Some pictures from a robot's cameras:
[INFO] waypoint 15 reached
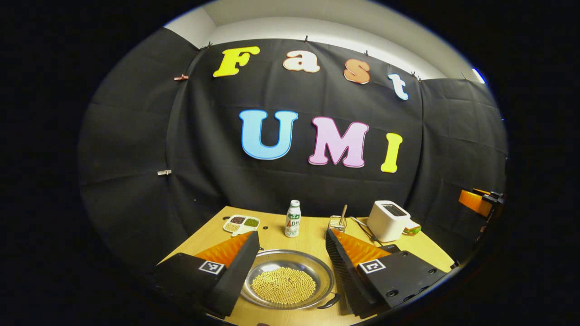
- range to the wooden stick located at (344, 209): 24.2 inches
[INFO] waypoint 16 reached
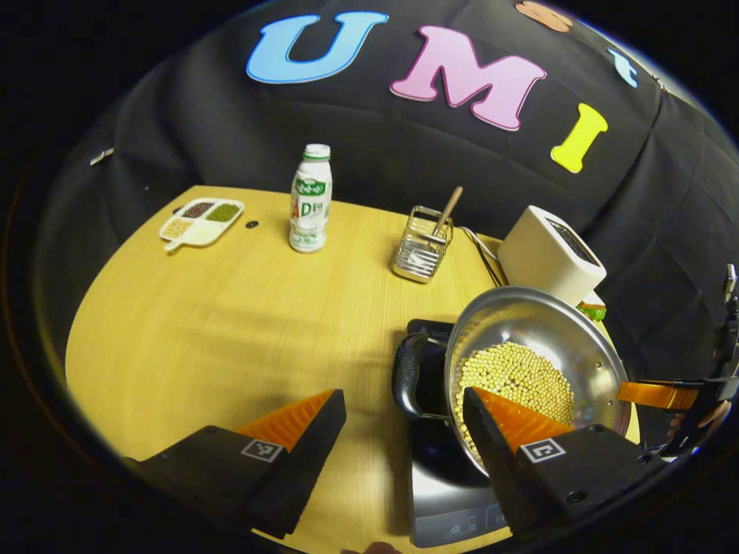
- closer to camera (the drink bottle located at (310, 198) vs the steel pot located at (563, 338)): The steel pot
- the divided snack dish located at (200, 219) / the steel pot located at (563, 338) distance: 26.7 inches
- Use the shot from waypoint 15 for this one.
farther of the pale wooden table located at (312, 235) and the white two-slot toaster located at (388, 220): The pale wooden table
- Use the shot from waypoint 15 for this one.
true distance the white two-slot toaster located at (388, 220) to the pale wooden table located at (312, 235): 14.0 inches
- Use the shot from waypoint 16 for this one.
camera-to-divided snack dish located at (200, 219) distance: 16.2 inches
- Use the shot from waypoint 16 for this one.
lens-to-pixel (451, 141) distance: 19.7 inches
